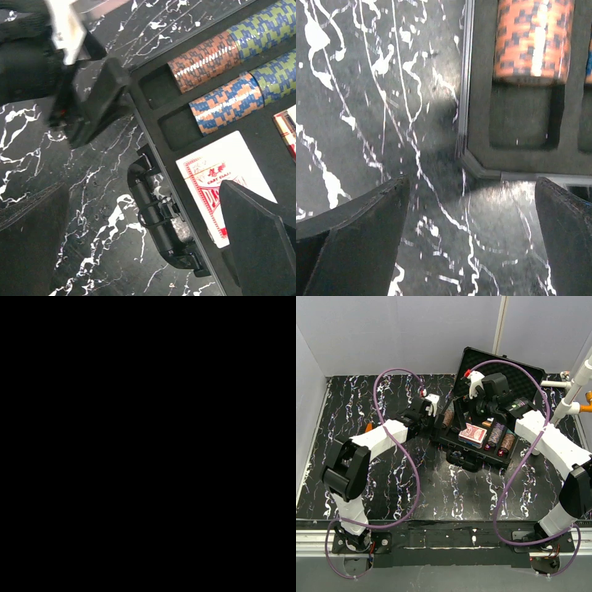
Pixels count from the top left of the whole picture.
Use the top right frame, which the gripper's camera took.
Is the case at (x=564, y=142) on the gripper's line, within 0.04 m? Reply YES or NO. NO
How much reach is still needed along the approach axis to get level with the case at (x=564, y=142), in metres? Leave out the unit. 0.019
